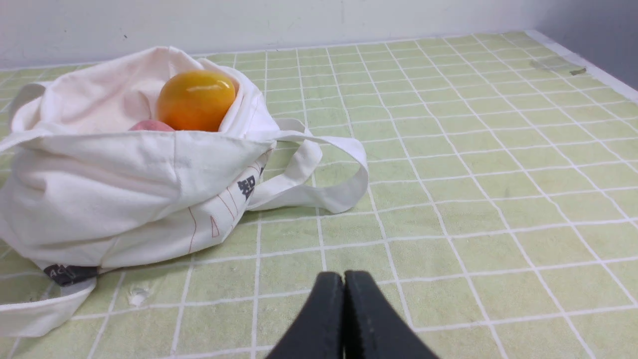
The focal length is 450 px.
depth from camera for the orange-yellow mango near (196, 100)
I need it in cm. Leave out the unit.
36.0
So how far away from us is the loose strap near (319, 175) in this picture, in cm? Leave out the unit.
42.0
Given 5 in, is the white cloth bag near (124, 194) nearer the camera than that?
No
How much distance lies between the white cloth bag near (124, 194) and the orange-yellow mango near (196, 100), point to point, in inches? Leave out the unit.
4.4
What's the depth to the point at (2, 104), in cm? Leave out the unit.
60.1
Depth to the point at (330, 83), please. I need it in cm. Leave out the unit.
60.9
